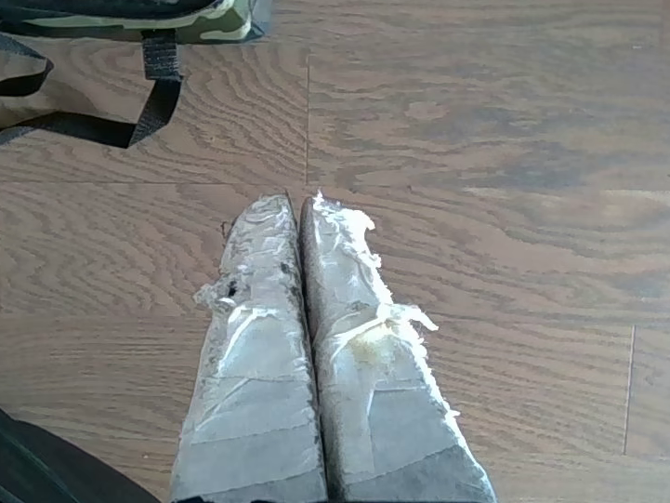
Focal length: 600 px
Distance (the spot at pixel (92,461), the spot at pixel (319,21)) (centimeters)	45.5
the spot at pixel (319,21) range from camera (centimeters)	55.7
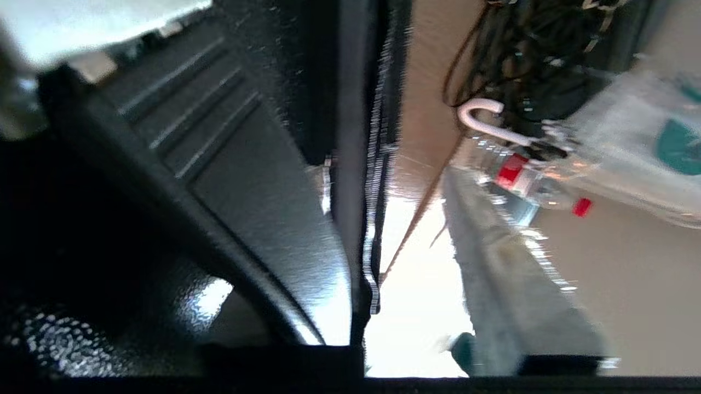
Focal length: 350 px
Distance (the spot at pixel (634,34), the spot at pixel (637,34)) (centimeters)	0.7
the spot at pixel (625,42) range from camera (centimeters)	53.6
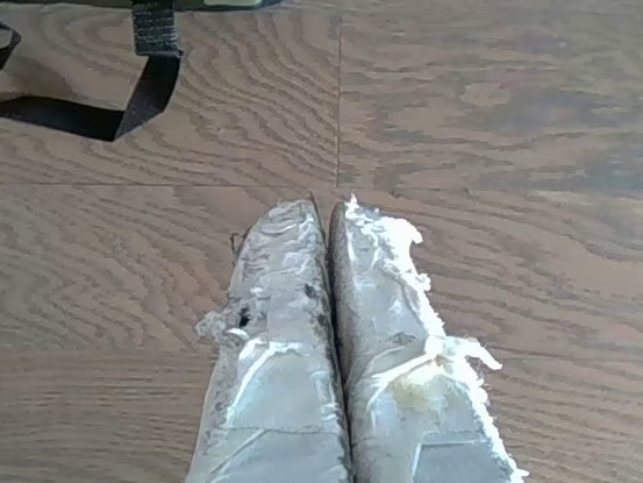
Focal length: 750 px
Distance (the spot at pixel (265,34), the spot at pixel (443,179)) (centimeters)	17.2
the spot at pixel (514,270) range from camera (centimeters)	57.7
